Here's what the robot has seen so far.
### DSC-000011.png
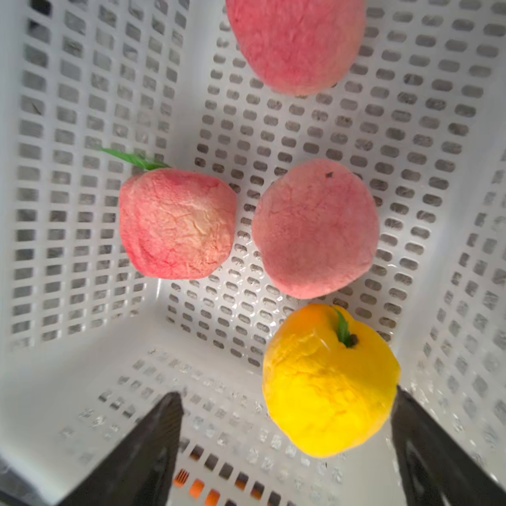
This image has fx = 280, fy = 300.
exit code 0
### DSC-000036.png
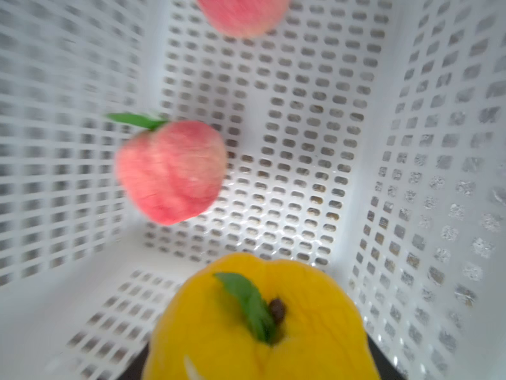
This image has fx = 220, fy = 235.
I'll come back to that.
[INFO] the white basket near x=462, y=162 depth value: 10.7 centimeters
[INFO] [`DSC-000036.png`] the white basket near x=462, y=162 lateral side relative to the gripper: right
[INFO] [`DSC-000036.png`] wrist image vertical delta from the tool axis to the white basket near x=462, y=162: up: 4.9 centimeters
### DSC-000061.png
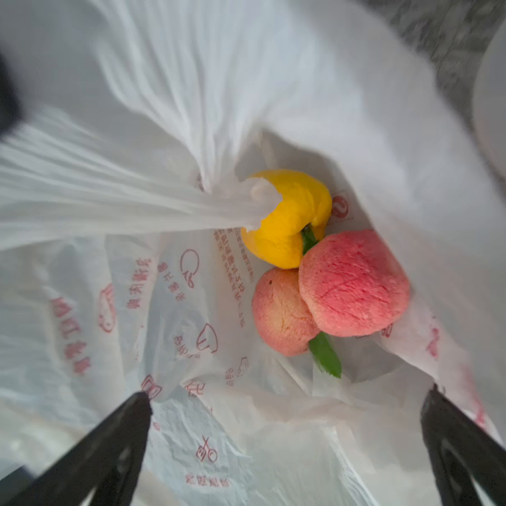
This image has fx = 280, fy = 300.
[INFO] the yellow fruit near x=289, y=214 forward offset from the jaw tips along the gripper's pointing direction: 9.8 centimeters
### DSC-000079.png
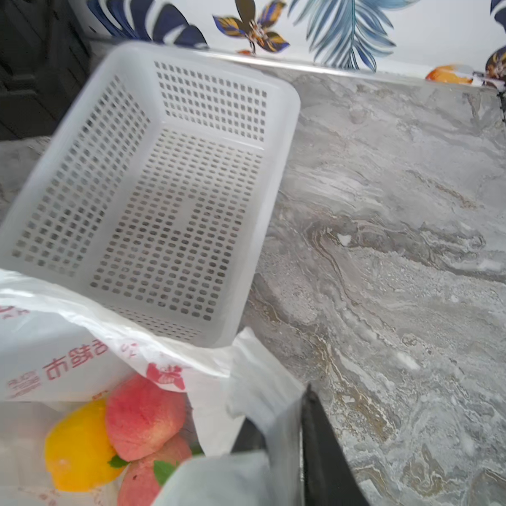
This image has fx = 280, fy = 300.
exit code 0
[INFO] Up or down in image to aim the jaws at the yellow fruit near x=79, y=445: down
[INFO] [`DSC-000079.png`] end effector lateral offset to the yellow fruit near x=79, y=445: left: 17.4 centimeters
